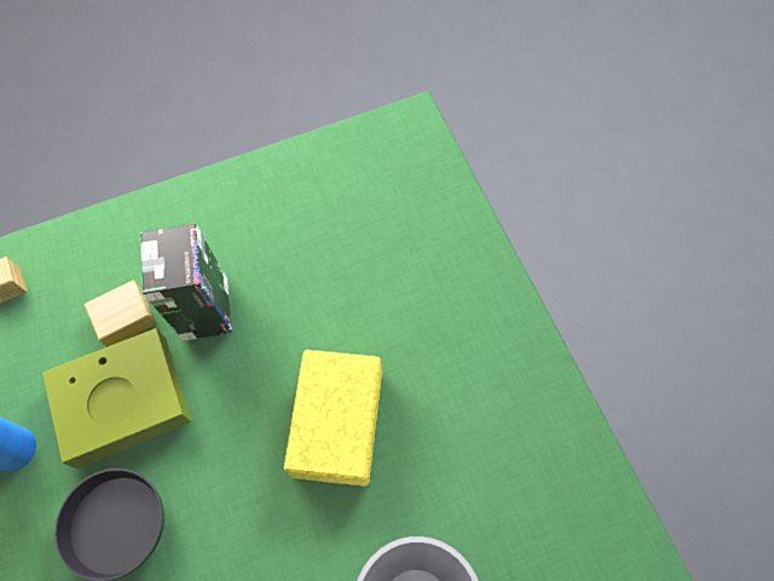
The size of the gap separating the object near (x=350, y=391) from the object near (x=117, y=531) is 9 centimetres.
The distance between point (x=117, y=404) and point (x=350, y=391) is 18 centimetres.
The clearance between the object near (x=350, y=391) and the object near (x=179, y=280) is 7 centimetres.
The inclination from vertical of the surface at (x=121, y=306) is 90 deg.
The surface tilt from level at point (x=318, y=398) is 0 deg.
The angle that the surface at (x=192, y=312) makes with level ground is 90 deg.
